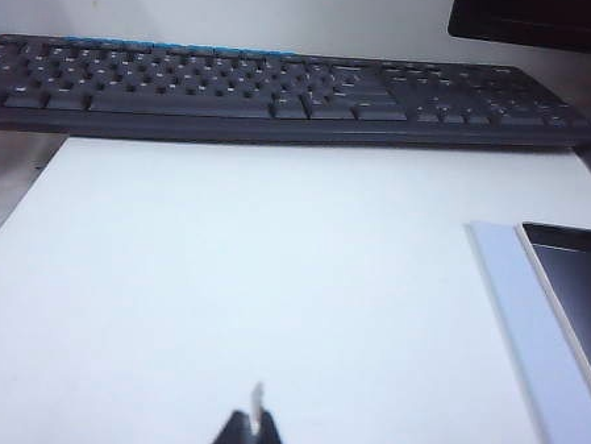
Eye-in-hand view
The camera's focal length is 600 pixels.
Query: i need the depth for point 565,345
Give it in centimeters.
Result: About 26.4 cm from the camera.
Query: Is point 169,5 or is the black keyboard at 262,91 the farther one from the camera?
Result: Looks like point 169,5.
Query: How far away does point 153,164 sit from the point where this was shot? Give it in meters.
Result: The depth is 0.355 m.
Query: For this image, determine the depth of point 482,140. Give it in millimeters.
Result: About 418 mm.
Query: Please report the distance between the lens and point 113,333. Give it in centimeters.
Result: Approximately 24.2 cm.
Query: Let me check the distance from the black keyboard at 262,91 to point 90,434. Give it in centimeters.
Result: About 26.6 cm.
